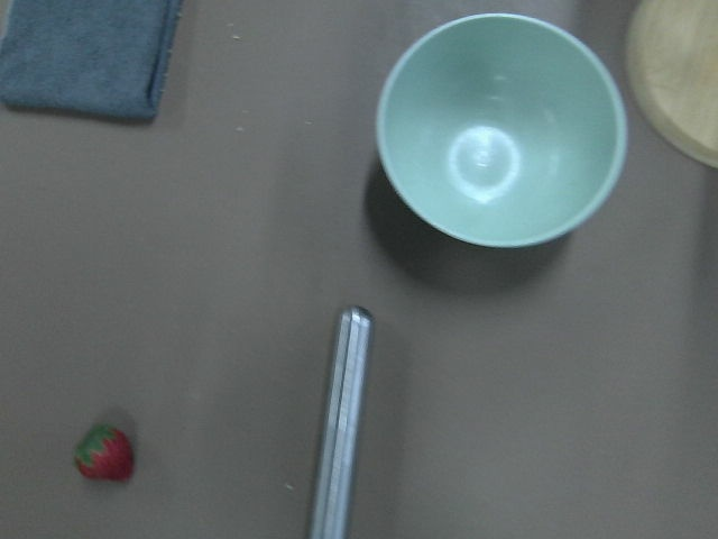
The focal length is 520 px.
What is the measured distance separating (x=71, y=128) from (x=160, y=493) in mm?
258

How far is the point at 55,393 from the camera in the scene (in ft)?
1.128

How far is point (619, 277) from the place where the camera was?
33.2 centimetres

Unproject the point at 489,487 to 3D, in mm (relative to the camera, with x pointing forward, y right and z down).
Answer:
(320, 80, 136)

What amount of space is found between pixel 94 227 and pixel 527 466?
32.6 centimetres

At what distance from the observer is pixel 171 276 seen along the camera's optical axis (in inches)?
13.77

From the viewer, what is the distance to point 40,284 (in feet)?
1.164

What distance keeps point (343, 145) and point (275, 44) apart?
90mm

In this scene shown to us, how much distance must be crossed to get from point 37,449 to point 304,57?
0.319 metres

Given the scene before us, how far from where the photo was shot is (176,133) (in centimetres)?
36.3

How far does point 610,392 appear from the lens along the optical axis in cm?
32.3

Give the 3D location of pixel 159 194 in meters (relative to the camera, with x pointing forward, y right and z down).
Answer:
(0.358, -0.138, -0.050)

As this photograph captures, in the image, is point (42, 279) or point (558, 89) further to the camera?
point (42, 279)

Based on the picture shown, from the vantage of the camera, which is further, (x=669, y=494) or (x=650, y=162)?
(x=650, y=162)

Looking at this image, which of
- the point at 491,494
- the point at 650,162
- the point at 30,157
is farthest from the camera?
the point at 30,157

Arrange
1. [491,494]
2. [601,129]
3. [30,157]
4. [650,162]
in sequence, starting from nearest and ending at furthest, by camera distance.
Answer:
[601,129] → [491,494] → [650,162] → [30,157]

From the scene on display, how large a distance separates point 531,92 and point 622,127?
65mm

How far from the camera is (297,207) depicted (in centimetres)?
35.1

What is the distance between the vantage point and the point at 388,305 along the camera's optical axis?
33.9cm

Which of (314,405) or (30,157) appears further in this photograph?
(30,157)

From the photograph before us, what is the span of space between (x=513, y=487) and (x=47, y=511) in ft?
0.976

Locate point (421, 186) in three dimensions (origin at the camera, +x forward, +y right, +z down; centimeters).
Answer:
(33.0, 3.9, -5.1)

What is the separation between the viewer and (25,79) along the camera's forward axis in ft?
1.189
